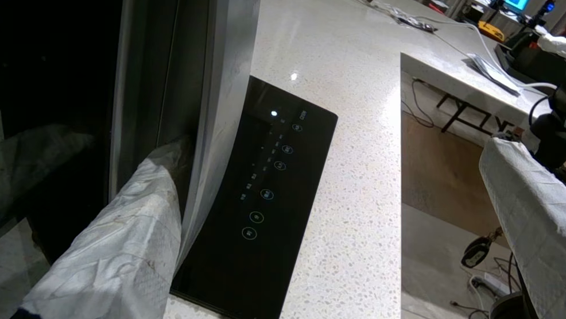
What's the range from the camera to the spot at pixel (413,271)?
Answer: 1408 millimeters, roughly.
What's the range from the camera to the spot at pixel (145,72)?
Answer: 128 millimeters, roughly.
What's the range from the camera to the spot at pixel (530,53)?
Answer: 890 millimeters, roughly.
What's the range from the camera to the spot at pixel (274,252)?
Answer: 302 millimeters, roughly.
